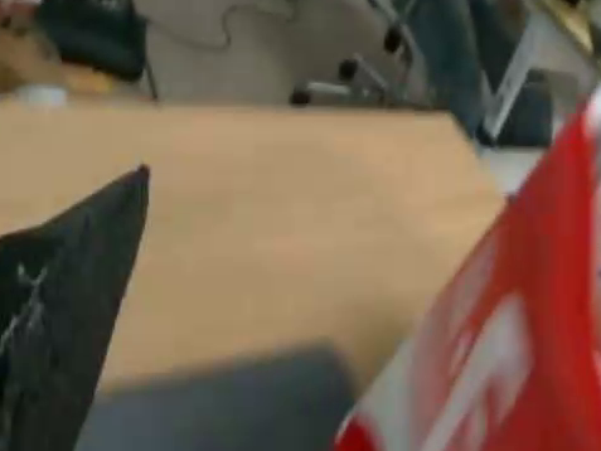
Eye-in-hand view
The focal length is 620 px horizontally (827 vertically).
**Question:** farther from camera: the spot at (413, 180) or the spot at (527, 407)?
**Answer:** The spot at (413, 180)

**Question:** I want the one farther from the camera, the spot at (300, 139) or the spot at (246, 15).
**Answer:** The spot at (246, 15)

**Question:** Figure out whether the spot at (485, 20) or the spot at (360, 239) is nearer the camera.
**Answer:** The spot at (360, 239)

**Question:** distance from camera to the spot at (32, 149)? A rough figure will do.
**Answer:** ~570 mm

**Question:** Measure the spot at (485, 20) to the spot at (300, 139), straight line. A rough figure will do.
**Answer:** ~1424 mm

